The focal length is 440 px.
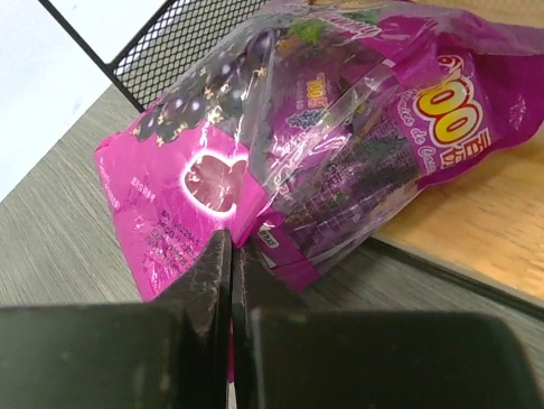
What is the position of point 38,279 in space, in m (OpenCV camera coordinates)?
(-0.168, 0.054, 0.305)

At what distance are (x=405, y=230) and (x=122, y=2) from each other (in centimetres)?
40.8

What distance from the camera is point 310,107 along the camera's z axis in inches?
5.67

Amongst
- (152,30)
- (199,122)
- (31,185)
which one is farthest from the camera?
(31,185)

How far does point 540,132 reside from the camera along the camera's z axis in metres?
0.18

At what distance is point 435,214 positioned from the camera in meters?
0.19

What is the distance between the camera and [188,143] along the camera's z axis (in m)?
0.17

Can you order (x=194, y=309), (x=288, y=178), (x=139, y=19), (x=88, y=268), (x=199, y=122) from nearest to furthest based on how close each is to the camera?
1. (x=194, y=309)
2. (x=288, y=178)
3. (x=199, y=122)
4. (x=88, y=268)
5. (x=139, y=19)

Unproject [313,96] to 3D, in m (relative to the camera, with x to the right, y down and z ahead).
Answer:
(0.014, -0.036, 0.145)

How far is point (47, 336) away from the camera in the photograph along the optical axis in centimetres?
3.2

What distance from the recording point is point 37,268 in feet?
1.02

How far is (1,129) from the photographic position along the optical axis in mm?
427

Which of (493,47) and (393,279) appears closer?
(493,47)

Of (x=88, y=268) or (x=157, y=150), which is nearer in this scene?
(x=157, y=150)

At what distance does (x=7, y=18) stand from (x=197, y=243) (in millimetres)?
378

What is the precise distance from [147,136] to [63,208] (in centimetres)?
19.8

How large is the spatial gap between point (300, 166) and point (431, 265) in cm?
8.6

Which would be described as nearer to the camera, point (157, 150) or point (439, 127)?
point (439, 127)

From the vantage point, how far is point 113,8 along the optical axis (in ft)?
1.47

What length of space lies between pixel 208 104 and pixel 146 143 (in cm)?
3.4

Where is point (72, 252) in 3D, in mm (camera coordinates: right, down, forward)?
(-143, 34, 304)

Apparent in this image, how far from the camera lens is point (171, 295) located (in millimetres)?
91

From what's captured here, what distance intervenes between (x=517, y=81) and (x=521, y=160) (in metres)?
0.04
